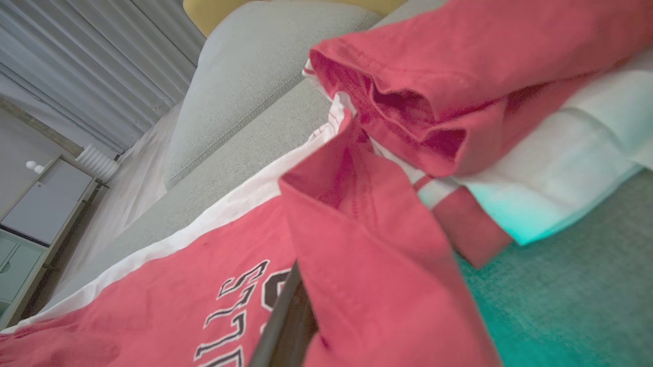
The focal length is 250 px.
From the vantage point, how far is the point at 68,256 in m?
1.912

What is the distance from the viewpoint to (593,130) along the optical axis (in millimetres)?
80

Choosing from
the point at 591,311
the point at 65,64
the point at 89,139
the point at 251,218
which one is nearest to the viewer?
the point at 591,311

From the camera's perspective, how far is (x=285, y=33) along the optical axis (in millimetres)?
524

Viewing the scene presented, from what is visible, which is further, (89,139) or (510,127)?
(89,139)

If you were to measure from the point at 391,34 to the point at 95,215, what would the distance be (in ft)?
9.723

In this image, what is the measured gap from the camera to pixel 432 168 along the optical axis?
9.5 cm

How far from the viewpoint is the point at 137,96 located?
297.9 centimetres

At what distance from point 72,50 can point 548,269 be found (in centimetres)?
406.5

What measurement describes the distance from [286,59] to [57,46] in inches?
145.11

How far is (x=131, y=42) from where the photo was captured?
8.686 ft

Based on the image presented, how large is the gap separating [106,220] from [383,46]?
8.074ft

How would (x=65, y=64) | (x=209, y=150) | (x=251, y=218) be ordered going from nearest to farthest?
(x=251, y=218), (x=209, y=150), (x=65, y=64)

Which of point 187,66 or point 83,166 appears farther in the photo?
point 187,66

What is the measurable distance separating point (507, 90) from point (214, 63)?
0.855 m

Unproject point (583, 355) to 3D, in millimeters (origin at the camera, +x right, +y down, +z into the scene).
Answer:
(71, 42, 65)

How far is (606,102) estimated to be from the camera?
0.262 feet

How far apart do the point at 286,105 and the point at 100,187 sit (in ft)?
11.193

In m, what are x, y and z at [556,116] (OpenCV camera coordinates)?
(0.081, -0.031, 0.085)

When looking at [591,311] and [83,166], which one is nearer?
[591,311]

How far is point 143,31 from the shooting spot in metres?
2.627

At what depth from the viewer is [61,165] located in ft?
7.088

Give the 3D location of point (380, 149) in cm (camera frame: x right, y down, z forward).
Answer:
(2.5, -2.6, 12.0)
